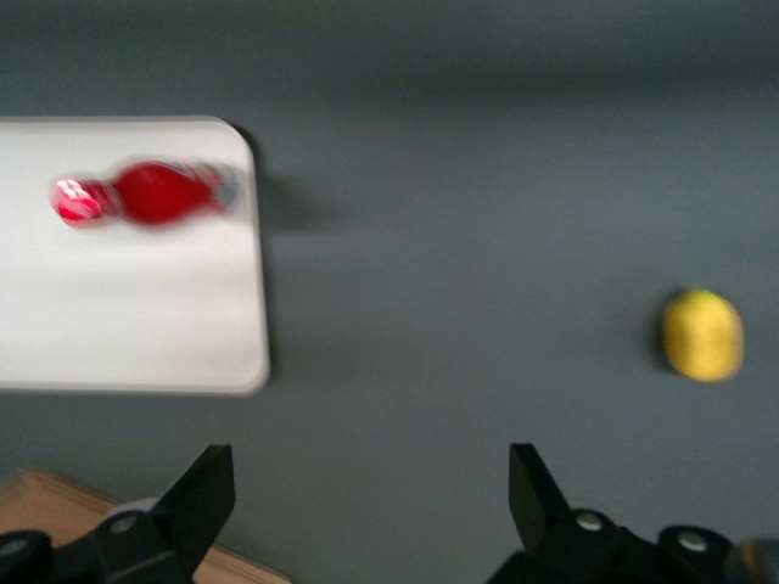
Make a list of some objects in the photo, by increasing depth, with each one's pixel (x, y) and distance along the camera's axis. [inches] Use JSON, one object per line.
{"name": "red wrapped candy", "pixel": [145, 192], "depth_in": 12.3}
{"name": "yellow lemon", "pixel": [702, 340], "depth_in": 16.2}
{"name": "white tray", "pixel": [119, 305], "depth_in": 18.4}
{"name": "brown wooden box", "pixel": [50, 503], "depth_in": 19.9}

